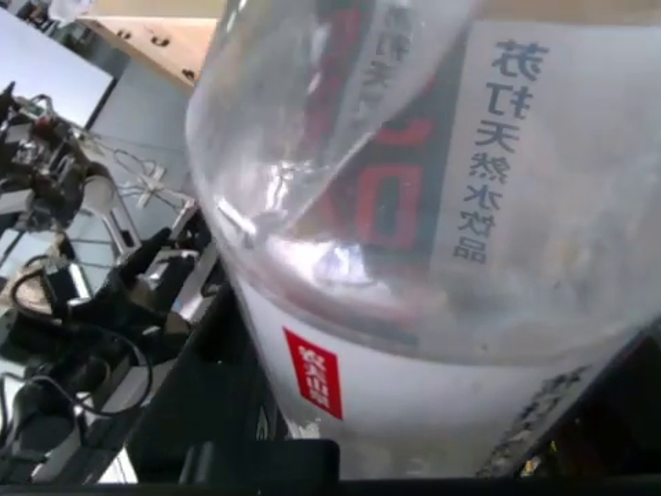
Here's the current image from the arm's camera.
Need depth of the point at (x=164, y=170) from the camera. 126.3 inches.
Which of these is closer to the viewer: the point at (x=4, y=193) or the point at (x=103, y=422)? The point at (x=103, y=422) is nearer.
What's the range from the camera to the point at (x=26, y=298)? It's 19.2 inches away.
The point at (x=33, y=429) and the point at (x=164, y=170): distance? I get 115.1 inches.
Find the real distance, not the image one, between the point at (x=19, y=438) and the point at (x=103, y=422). Around 3.1 inches, point to point.
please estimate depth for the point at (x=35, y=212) About 61.0 inches.
